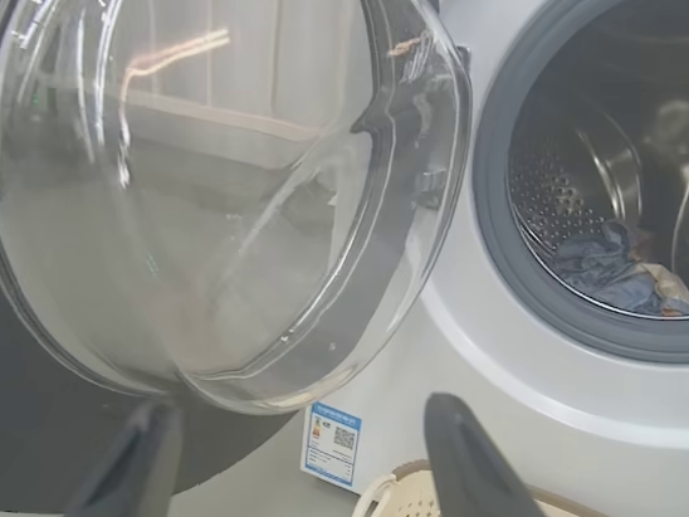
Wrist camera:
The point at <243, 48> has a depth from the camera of 28.5 centimeters.
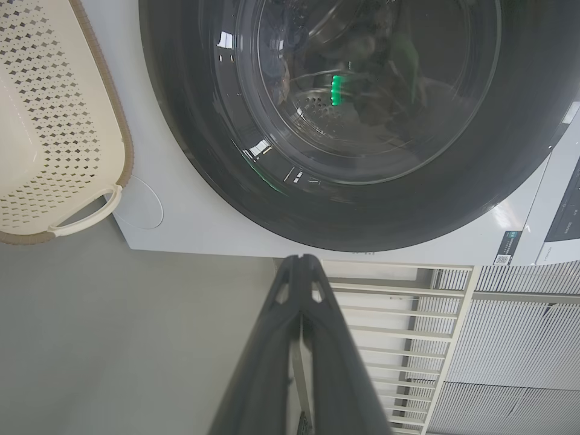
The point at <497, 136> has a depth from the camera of 30.7 centimeters.
